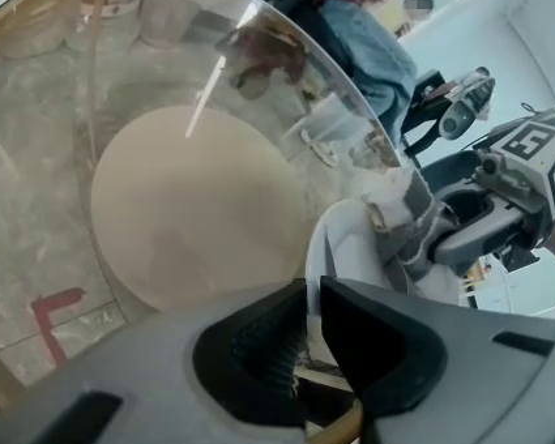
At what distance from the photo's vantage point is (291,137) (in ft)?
1.78

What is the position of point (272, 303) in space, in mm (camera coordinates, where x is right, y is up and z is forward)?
(-3, -36, 87)

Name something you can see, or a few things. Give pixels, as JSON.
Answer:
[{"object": "plate", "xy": [342, 256]}]

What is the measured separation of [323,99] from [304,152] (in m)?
0.16

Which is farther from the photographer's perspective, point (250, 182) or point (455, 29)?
point (455, 29)

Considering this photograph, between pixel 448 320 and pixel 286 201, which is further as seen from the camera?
pixel 286 201

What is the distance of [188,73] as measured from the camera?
2.118 ft

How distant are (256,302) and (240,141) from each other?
0.46m

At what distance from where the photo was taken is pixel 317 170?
0.56 metres

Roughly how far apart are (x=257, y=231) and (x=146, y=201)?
22.4 cm

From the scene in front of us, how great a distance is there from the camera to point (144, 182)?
32.3cm

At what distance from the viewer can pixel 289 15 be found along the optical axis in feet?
1.76

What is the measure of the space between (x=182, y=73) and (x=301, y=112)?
550 millimetres

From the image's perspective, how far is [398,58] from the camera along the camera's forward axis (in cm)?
56.1

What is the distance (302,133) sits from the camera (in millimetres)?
538

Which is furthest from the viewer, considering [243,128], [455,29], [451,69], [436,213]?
[451,69]

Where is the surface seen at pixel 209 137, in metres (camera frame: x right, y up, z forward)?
(-0.160, 0.186, 0.418)

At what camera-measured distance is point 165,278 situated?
1.027 ft
